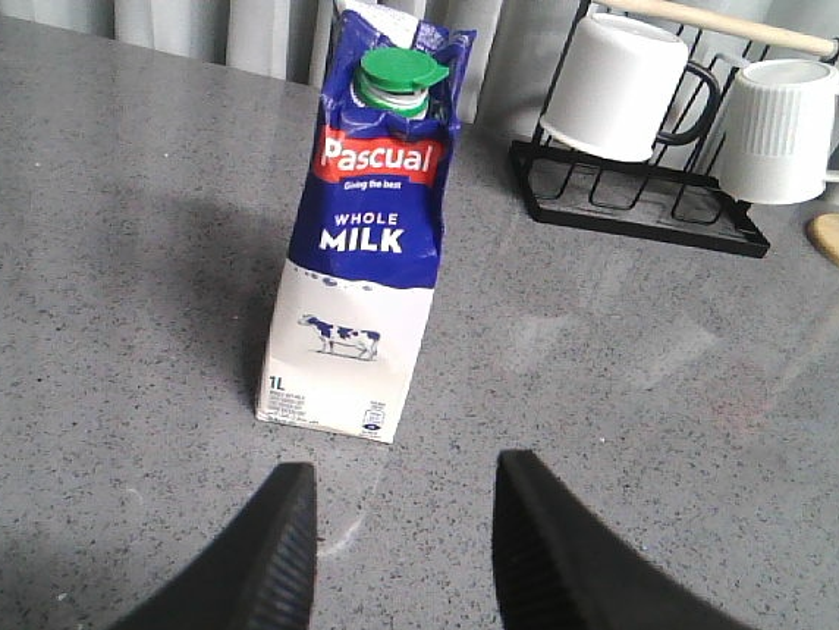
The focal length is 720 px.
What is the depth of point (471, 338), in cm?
47.7
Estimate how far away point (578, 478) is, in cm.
40.2
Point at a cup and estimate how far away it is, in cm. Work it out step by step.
Pixel: (625, 65)
Opposite edges: (562, 66), (709, 125)
Size in pixels = √((709 − 562)² + (125 − 66)²) = 158 px
Real size ≈ 12.7 cm
Distance from the camera = focal length × real size ÷ size in pixels = 720 × 12.7 ÷ 158 = 57.9 cm
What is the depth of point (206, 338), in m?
0.415
